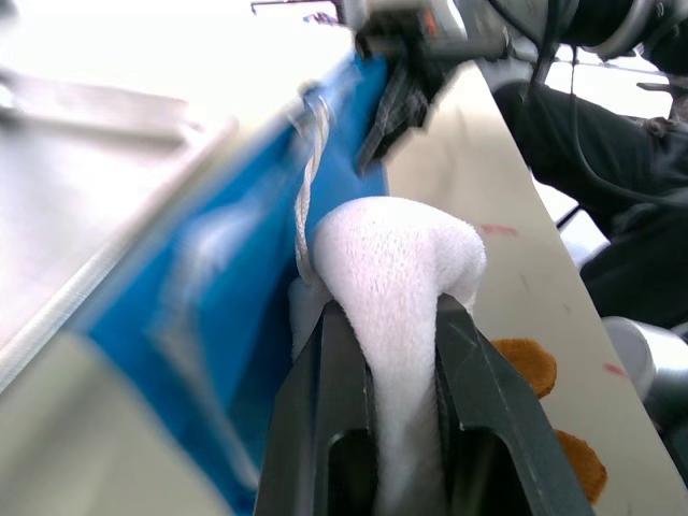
Of the surface at (669, 105) and the surface at (146, 149), is the latter farther from the camera? (yes/no) no
Of the surface at (354, 177) and the surface at (102, 135), is the latter farther from the camera? (yes/no) yes
Of the surface at (507, 60) and the surface at (367, 397), is the latter farther from the camera? (yes/no) no
Depth estimate for the surface at (420, 446), please. Tell me briefly. Somewhere near 61 millimetres.
